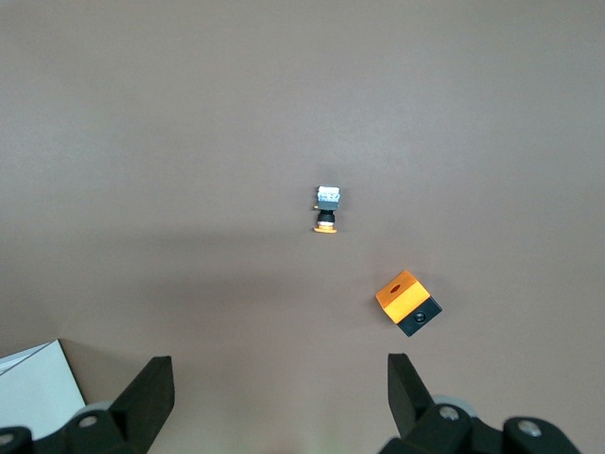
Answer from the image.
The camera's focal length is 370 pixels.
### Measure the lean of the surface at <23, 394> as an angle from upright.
~1°

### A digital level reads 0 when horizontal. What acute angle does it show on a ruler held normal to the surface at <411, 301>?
~86°

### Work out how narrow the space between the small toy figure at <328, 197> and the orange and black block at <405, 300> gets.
~12.7 centimetres

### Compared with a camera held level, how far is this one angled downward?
~82°

